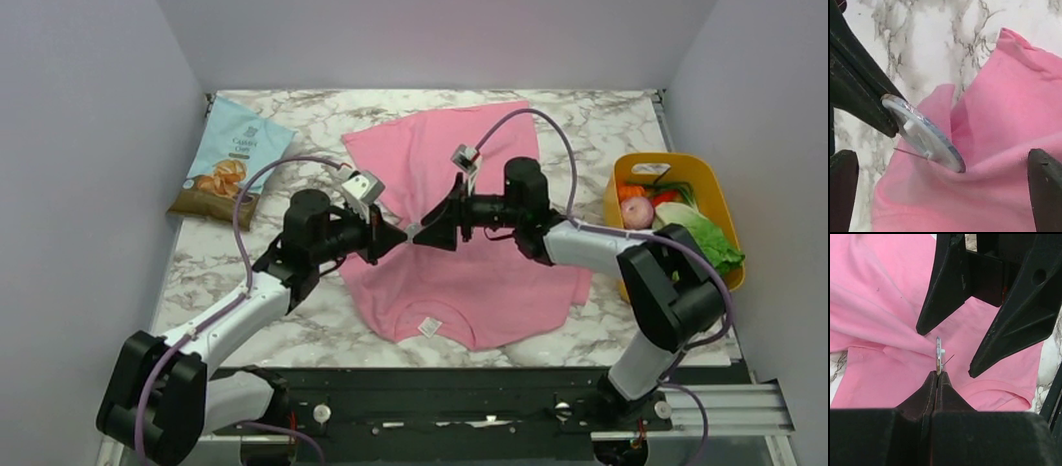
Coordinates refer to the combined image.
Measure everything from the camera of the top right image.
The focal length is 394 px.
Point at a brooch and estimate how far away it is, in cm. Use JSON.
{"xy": [924, 135], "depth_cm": 14.3}
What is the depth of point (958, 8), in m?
0.41
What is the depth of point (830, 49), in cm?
14.8
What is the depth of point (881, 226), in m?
0.32
